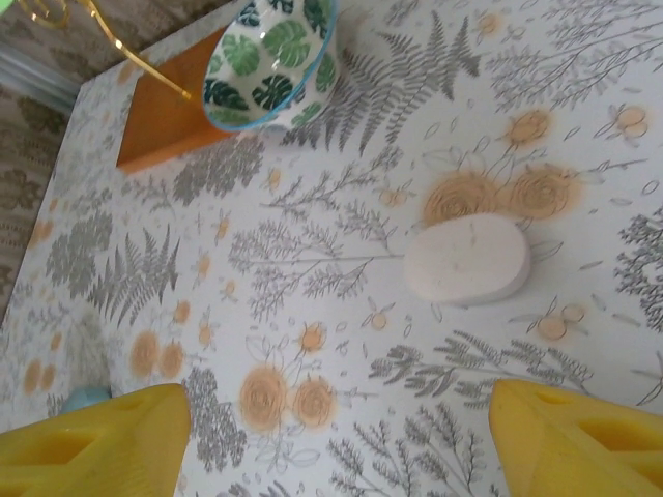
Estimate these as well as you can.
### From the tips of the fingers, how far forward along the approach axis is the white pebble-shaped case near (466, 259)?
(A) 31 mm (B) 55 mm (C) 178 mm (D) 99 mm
(D)

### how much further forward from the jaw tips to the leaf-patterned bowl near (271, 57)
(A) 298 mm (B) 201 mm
(A)

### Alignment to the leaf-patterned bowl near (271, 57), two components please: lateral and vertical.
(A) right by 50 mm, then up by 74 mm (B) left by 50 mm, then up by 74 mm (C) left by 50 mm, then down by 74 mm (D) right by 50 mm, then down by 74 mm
(B)

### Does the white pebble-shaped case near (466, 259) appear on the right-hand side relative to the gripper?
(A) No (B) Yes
(B)

